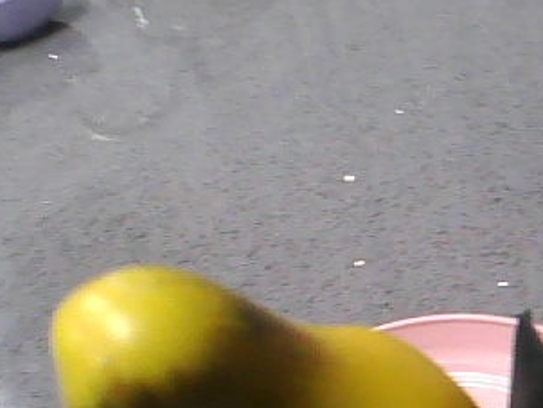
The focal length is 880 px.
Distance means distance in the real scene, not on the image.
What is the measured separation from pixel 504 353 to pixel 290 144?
0.266m

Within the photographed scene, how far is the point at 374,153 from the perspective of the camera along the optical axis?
0.575 m

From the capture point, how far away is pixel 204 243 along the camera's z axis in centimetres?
54.6

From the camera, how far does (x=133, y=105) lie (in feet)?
2.384

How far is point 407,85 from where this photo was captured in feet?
2.081

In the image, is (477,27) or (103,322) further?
(477,27)

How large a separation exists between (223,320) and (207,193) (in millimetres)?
512

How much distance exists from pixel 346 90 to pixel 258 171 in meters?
0.105

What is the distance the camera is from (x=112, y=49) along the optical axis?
0.833 m

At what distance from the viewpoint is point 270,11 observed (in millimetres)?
810

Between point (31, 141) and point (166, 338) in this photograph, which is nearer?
point (166, 338)

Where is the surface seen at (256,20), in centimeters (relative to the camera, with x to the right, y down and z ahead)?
(-1.4, -16.7, 80.3)

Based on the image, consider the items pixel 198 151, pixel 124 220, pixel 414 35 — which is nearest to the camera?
pixel 124 220

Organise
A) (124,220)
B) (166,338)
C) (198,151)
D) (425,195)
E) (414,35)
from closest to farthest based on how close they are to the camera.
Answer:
(166,338)
(425,195)
(124,220)
(198,151)
(414,35)

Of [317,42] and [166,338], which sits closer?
[166,338]

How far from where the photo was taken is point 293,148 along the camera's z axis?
0.606m

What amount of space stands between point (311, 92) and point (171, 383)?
0.600 metres

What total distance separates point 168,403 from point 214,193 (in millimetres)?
513

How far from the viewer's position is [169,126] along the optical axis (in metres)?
0.682

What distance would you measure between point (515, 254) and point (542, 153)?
0.303 feet

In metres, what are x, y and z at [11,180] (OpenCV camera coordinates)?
(-0.192, -0.018, 0.680)

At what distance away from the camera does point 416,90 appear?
0.624 metres

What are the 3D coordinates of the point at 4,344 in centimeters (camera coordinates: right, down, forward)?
(-15.0, 7.9, 52.1)
